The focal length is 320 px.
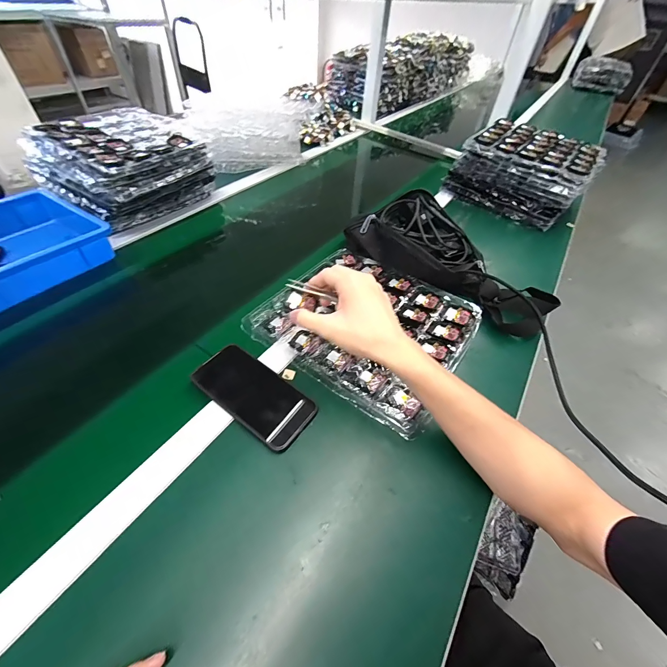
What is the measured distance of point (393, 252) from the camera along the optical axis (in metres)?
0.597

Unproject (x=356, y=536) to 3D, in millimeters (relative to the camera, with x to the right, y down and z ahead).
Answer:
(24, 209, 325)

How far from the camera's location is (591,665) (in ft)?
2.596

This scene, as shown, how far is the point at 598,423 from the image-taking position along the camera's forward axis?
1.291 meters

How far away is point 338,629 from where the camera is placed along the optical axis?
28.0 cm

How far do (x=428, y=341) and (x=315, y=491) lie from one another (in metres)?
0.260

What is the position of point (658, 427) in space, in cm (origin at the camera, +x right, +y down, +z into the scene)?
(125.6, 36.2, 122.4)

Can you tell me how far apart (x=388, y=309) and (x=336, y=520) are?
237 millimetres

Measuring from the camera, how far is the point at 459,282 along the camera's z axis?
0.558 meters

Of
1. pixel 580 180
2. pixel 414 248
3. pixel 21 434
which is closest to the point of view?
pixel 414 248

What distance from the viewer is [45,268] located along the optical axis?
505mm

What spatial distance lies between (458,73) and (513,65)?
1.102m

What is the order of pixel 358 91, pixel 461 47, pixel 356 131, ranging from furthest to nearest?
pixel 461 47
pixel 358 91
pixel 356 131

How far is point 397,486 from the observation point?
1.161 feet

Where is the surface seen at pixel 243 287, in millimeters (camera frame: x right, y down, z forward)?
(-264, -135, 925)

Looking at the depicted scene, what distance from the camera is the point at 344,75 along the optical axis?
51.89 inches

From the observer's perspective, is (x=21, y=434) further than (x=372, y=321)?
Yes

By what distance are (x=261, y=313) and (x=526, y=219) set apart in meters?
0.684

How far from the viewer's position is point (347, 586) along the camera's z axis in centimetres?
29.8

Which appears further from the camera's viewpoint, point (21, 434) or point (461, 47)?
point (461, 47)

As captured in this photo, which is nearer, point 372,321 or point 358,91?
point 372,321

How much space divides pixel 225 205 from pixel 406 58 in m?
1.045

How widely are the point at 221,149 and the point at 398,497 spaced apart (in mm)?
892
